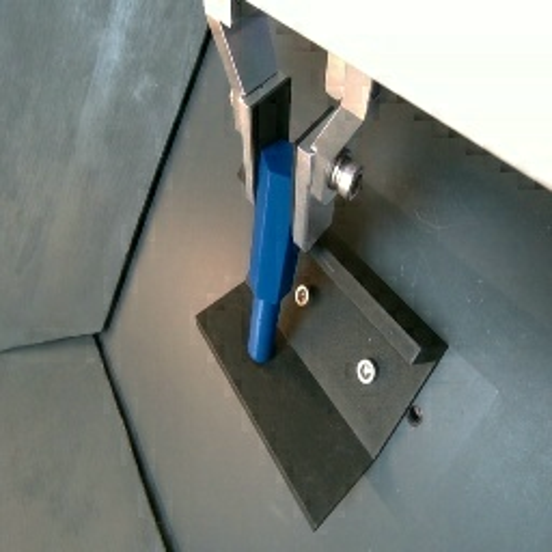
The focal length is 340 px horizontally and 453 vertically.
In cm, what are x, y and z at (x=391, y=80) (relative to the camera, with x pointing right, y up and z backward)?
(2.4, 2.9, -6.6)

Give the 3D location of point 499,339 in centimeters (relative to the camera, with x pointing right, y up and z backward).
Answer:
(10.2, -2.1, -14.9)

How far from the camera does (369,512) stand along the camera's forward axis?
0.585 feet

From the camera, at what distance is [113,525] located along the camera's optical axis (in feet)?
0.925

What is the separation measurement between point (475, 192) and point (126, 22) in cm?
29.5

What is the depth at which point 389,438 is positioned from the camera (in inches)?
6.82

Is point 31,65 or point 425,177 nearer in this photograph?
point 425,177

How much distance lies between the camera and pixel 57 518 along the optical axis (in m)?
0.288

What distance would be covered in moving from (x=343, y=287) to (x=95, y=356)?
1.060 ft

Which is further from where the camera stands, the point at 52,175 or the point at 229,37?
the point at 52,175

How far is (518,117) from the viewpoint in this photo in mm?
53

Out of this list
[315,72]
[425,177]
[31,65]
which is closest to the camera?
[425,177]

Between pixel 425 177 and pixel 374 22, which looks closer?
pixel 374 22

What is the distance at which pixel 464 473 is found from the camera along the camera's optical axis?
153mm

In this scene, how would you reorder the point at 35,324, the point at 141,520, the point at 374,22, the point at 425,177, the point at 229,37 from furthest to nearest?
the point at 35,324 > the point at 141,520 > the point at 425,177 > the point at 229,37 > the point at 374,22

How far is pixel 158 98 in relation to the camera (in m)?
0.307

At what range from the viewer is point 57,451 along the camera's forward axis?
0.318 meters

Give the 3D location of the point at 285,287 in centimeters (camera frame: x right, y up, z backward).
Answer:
(0.8, -0.5, -17.3)

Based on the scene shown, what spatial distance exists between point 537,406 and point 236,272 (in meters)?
0.185

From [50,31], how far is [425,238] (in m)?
0.339

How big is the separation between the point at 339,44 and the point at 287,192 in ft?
0.216

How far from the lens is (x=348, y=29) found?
0.069 m

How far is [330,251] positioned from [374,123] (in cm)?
7.5
